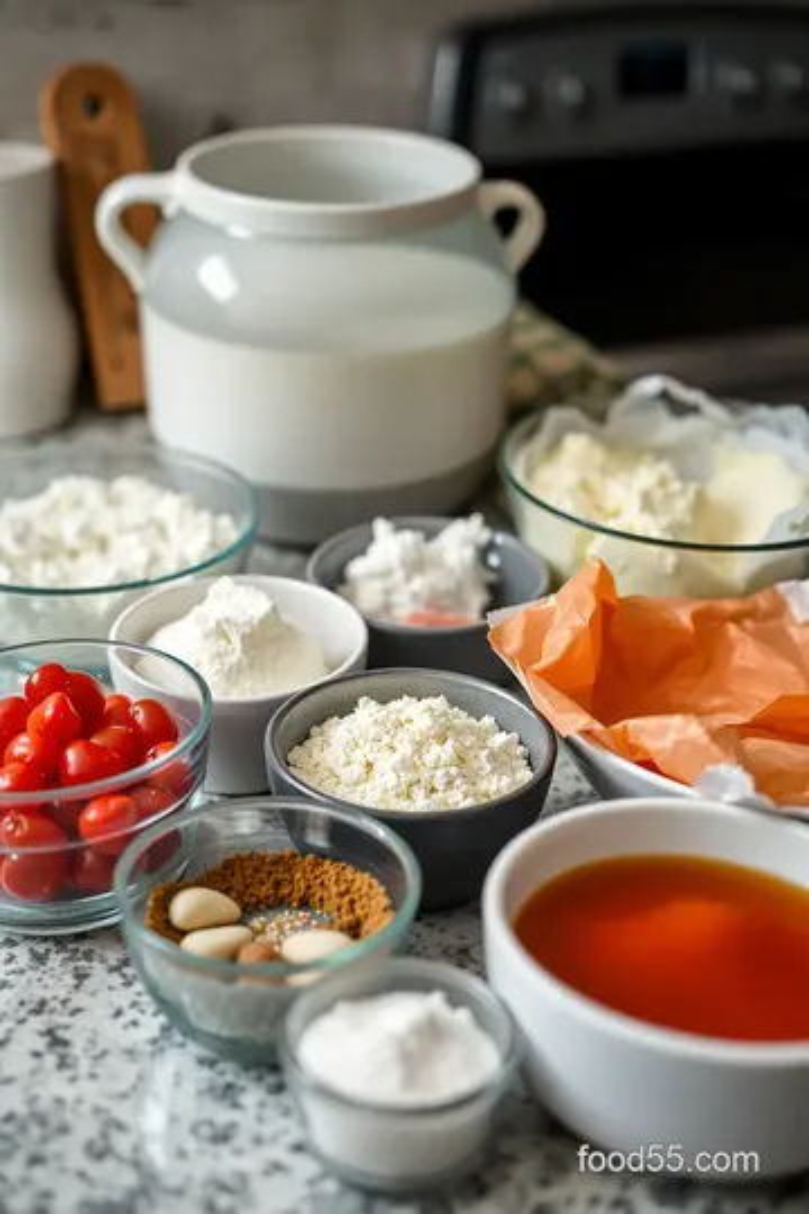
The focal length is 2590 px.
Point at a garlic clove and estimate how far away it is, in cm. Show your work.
Location: (311, 947)
Endpoints: (282, 958), (349, 936)
Size in pixels = √((349 − 282)² + (958 − 936)²) = 71 px
Physical size ≈ 2.9 cm
Depth = focal length × physical size ÷ size in pixels = 2590 × 2.9 ÷ 71 = 105.8 cm
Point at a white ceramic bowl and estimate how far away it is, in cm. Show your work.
Location: (257, 709)
Endpoints: (135, 698), (358, 612)
Size in pixels = √((358 − 135)² + (698 − 612)²) = 239 px
Physical size ≈ 11.6 cm
Depth = focal length × physical size ÷ size in pixels = 2590 × 11.6 ÷ 239 = 125.7 cm
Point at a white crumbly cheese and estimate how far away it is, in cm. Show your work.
Location: (412, 756)
Endpoints: (291, 752), (526, 760)
Size in pixels = √((526 − 291)² + (760 − 752)²) = 235 px
Physical size ≈ 10.5 cm
Depth = focal length × physical size ÷ size in pixels = 2590 × 10.5 ÷ 235 = 115.7 cm
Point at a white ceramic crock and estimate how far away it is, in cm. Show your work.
Location: (326, 315)
Endpoints: (201, 145), (466, 495)
Size in pixels = √((466 − 201)² + (495 − 145)²) = 439 px
Physical size ≈ 23.6 cm
Depth = focal length × physical size ÷ size in pixels = 2590 × 23.6 ÷ 439 = 139.2 cm
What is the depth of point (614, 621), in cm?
123.6
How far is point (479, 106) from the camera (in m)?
1.719
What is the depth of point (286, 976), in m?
1.027
